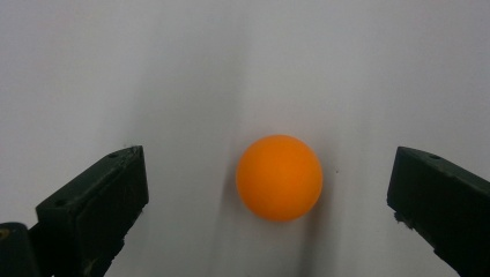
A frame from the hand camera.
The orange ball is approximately 0.039 metres in width.
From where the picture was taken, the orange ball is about 0.106 metres away.
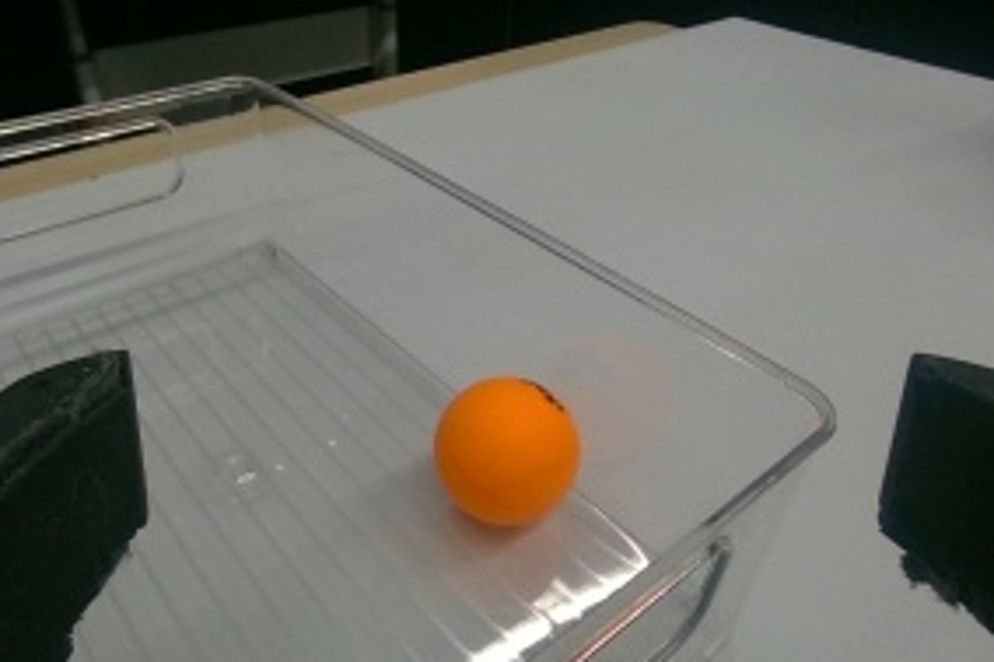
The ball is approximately 0.039 metres in width.
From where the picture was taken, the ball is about 0.200 metres away.
